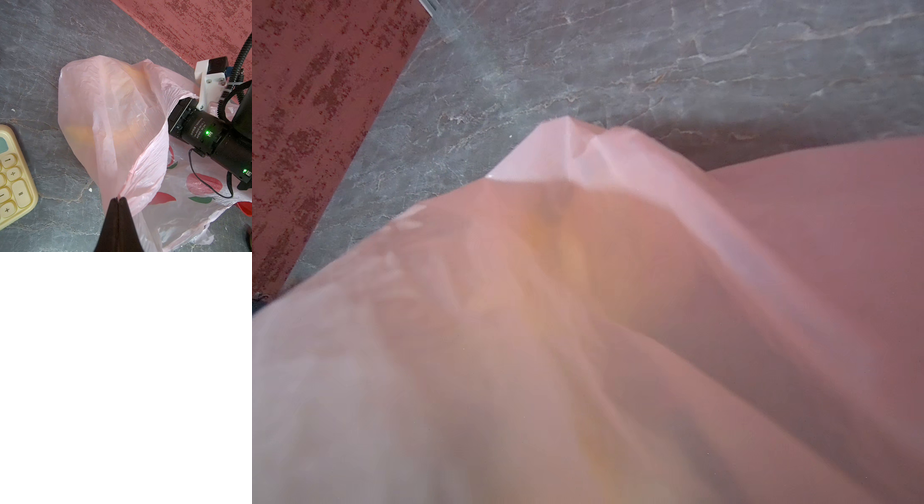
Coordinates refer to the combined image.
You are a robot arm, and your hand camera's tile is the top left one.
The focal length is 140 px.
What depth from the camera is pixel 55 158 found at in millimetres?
244

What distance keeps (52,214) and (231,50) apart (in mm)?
737

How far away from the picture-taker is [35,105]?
0.256 meters

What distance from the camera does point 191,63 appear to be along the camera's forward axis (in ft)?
2.059

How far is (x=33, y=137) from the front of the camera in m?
0.237

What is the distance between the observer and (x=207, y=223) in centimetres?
23.3

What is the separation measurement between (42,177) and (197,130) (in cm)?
25.5

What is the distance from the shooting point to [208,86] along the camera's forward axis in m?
0.247

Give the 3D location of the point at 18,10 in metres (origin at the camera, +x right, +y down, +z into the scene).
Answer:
(-0.242, -0.241, 0.302)

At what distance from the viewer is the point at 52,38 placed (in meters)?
0.322

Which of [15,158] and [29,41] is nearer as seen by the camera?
[15,158]

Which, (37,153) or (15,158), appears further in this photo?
(37,153)

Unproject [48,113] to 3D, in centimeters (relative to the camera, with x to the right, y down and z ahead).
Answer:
(-14.9, -2.2, 26.2)

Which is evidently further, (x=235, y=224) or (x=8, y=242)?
(x=235, y=224)

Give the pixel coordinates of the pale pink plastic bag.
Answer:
(110, 109)

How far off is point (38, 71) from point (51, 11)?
0.181 metres

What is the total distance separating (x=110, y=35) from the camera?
1.401 feet

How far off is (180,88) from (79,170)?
0.713ft
